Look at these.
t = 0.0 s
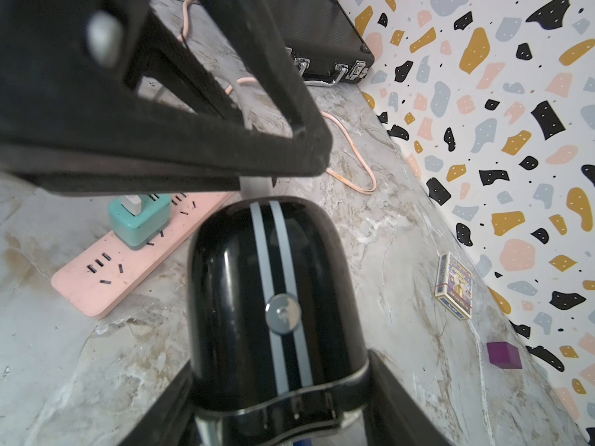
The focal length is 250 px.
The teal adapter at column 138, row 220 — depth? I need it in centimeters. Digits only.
18.1

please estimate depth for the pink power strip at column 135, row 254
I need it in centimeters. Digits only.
20.9

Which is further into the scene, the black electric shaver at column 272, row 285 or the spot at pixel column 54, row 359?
spot at pixel column 54, row 359

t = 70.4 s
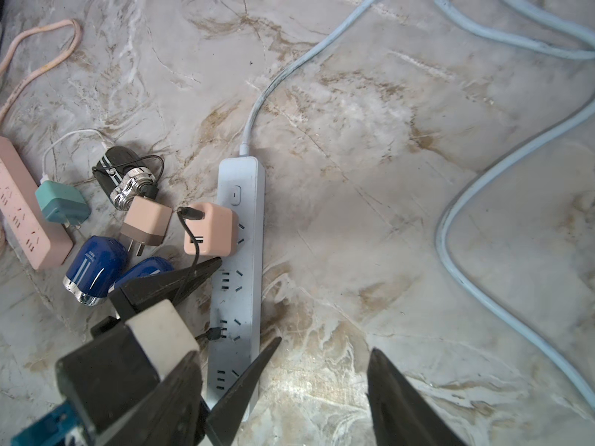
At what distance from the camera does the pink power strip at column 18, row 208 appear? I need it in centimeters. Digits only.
30.7

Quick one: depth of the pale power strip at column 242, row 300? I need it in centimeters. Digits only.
23.7

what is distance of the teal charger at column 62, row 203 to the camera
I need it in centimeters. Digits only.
28.8

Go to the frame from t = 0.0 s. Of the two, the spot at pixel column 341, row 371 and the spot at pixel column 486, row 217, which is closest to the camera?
spot at pixel column 341, row 371

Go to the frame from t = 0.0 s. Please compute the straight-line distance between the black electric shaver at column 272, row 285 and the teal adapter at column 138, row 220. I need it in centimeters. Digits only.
15.8

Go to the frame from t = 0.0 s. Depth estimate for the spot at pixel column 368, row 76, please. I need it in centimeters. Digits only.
58.7

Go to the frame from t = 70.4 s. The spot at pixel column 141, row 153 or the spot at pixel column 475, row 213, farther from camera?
spot at pixel column 141, row 153

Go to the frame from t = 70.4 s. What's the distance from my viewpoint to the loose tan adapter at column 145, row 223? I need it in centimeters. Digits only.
26.7

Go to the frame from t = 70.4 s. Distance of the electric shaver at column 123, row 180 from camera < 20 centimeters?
no

